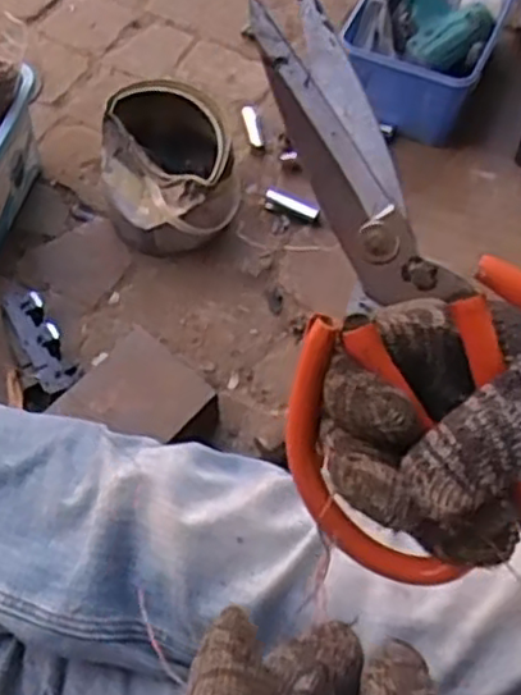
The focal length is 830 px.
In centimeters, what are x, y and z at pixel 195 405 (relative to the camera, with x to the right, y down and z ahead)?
(-6.6, 5.6, 84.9)

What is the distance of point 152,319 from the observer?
0.951 meters

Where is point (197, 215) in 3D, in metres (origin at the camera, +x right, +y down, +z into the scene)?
(-0.071, -0.150, 0.927)

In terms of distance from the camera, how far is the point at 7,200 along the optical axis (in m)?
0.944

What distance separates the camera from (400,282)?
0.256 m

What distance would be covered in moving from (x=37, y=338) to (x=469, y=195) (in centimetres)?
56.0

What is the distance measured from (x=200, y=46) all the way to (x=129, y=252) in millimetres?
346

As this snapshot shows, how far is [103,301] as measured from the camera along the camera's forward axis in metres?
0.956

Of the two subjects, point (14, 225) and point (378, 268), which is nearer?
point (378, 268)

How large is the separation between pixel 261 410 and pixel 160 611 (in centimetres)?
37.8

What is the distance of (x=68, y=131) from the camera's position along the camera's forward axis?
1042 mm

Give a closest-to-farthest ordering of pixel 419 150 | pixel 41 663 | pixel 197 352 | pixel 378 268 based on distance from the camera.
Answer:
pixel 378 268, pixel 41 663, pixel 197 352, pixel 419 150

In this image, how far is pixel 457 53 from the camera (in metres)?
1.050

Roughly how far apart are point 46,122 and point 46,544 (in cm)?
64.1

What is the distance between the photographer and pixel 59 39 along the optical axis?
1124 millimetres

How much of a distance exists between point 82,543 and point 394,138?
0.708 m

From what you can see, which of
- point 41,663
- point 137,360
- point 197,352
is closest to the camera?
point 41,663

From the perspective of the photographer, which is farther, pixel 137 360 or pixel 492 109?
pixel 492 109

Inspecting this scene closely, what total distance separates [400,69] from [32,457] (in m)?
0.644

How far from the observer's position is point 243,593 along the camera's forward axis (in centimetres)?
54.7

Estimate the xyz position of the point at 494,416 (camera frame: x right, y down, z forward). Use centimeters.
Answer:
(6.7, 1.9, 24.7)

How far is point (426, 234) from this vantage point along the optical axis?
0.997 m
